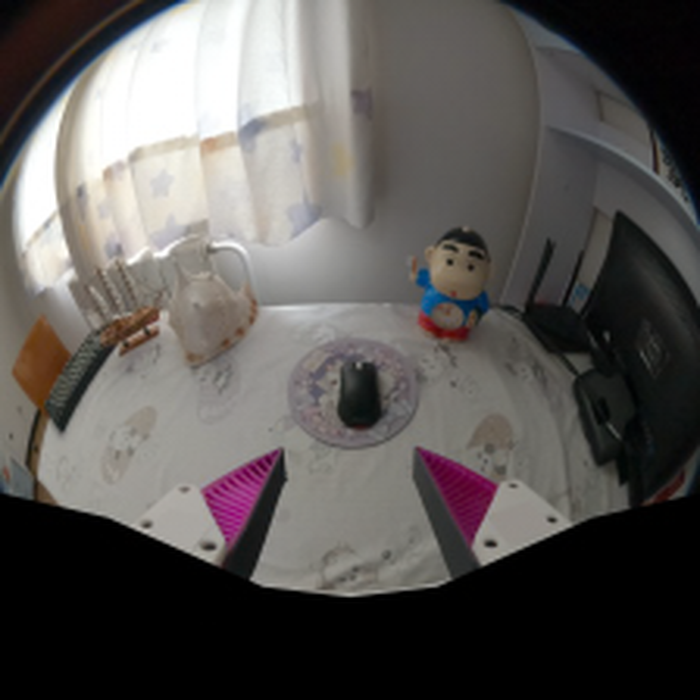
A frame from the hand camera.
breadth of the round patterned plate - 220mm
the round patterned plate at (x=314, y=382) to the white cloth at (x=495, y=401) dist - 331mm
dist the cartoon figurine at (x=454, y=301) to the small black mouse at (x=357, y=404) - 254mm
the small black mouse depth value - 417mm
